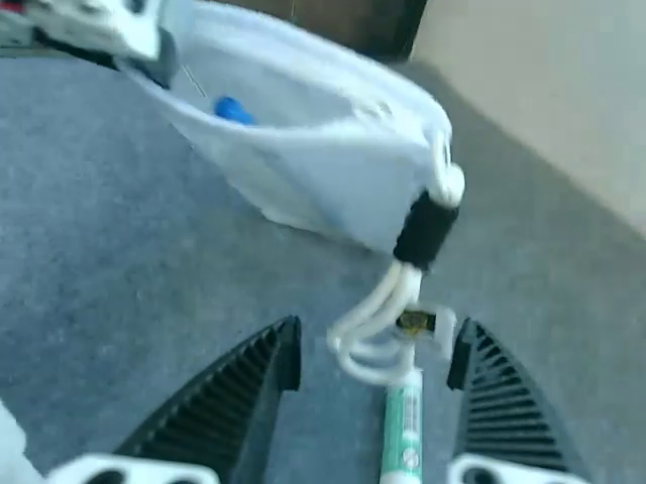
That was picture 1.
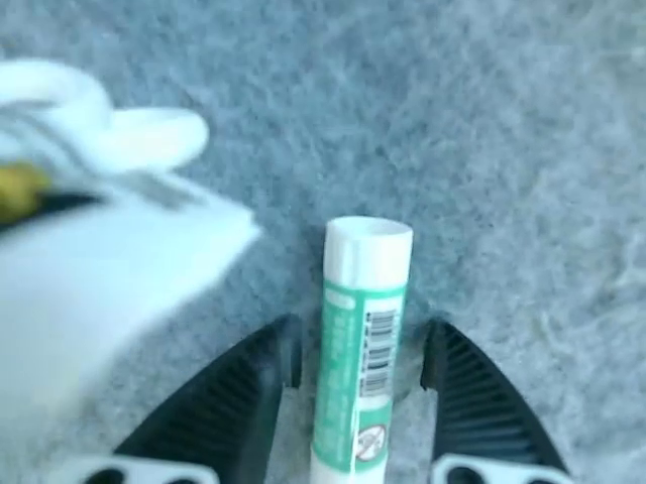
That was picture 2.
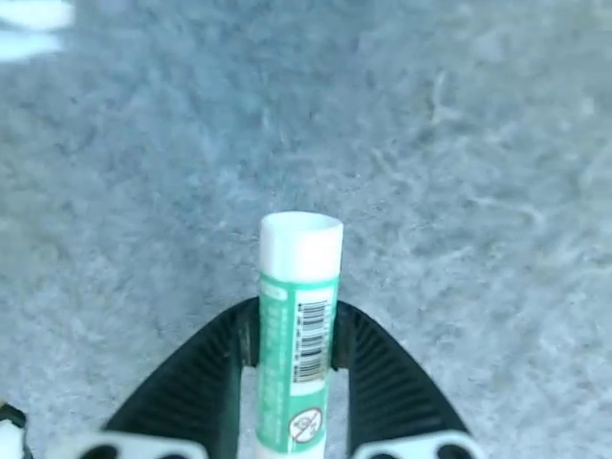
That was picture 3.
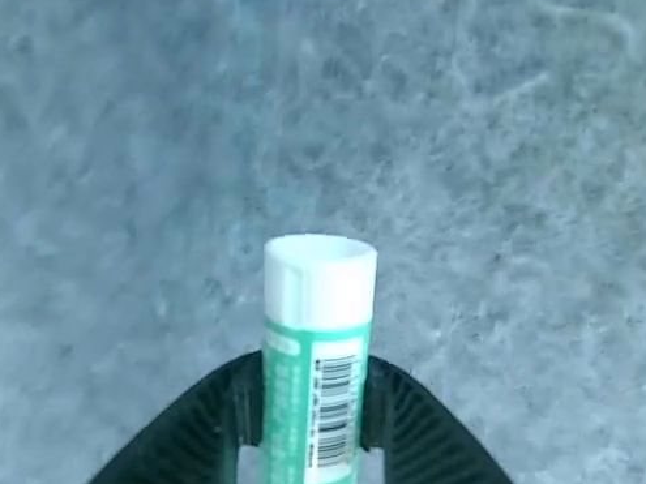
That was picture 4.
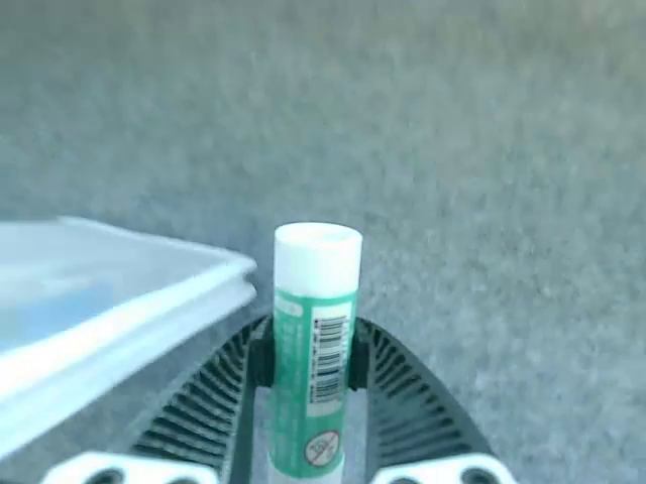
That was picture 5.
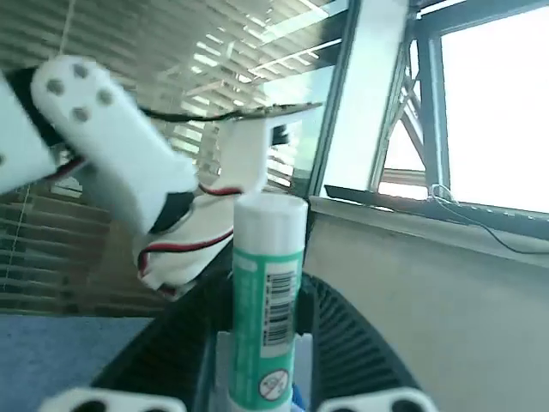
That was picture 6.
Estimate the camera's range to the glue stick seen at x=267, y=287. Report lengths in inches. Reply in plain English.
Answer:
From the look of it, the glue stick seen at x=267, y=287 is 4.5 in from the camera.
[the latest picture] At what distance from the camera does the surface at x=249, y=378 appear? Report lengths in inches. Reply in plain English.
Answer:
From the lens, the surface at x=249, y=378 is about 4.7 in away.
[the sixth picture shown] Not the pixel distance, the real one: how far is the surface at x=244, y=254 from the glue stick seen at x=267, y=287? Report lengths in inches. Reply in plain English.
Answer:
The glue stick seen at x=267, y=287 lies at a distance from the surface at x=244, y=254 of about 0.5 in.
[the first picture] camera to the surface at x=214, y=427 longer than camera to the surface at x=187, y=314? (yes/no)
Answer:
no
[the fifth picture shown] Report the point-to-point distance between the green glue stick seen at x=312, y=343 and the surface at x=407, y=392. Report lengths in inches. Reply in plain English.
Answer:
A straight line from the green glue stick seen at x=312, y=343 to the surface at x=407, y=392 would be 1.1 in long.
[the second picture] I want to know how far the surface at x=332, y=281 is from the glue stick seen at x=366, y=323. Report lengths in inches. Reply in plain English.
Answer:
The surface at x=332, y=281 and the glue stick seen at x=366, y=323 sit about 0.5 in from each other.
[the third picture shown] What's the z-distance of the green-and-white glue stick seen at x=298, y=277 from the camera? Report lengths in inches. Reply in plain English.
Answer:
The estimated depth of the green-and-white glue stick seen at x=298, y=277 from the camera is 4.4 in.
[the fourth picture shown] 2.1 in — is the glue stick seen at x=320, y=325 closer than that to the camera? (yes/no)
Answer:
no
